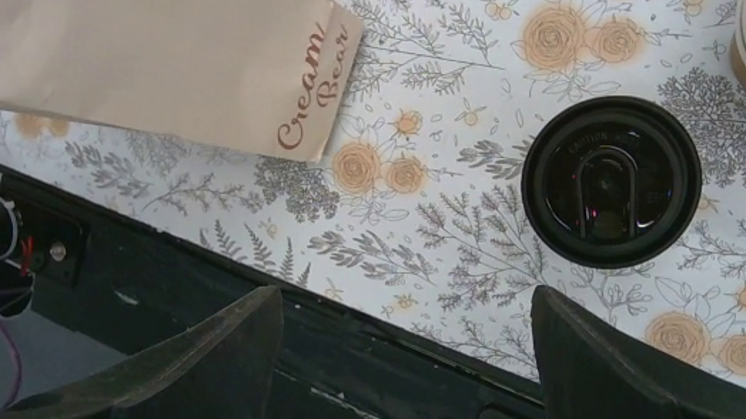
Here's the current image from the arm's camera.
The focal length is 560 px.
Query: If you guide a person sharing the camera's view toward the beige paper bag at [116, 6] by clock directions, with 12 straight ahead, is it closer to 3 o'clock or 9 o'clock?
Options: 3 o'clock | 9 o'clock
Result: 9 o'clock
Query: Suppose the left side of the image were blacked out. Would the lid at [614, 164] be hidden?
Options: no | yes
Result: no
